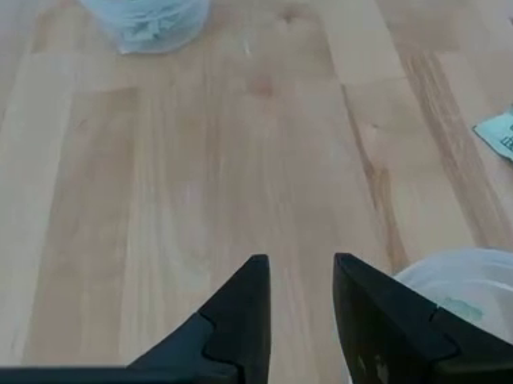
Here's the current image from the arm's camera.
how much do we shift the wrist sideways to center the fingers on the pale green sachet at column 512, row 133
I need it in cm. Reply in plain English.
Relative to the jaws, the side-to-side position of the pale green sachet at column 512, row 133 is 14.3 centimetres to the right.
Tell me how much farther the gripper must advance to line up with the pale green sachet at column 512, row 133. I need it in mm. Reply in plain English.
The forward distance from the fingertips along the gripper's axis to the pale green sachet at column 512, row 133 is 165 millimetres.
